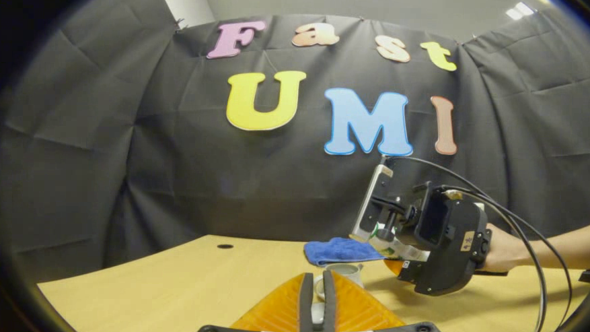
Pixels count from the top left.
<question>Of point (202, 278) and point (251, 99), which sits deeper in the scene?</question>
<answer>point (251, 99)</answer>
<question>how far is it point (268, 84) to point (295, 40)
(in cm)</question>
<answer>35.9</answer>
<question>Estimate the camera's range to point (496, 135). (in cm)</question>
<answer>78.2</answer>
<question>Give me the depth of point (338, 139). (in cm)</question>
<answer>81.6</answer>
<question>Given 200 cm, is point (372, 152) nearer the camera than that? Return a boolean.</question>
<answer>true</answer>
